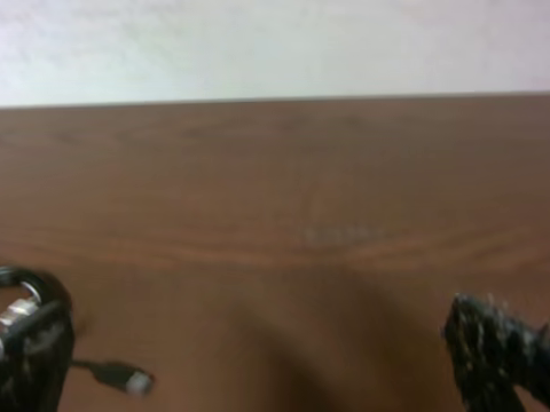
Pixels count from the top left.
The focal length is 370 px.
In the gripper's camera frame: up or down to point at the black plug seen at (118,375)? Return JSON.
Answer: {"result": "down"}
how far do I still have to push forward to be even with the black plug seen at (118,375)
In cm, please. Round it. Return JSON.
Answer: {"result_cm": 12}
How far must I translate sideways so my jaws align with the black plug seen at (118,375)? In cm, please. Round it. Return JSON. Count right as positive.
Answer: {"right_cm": -10}
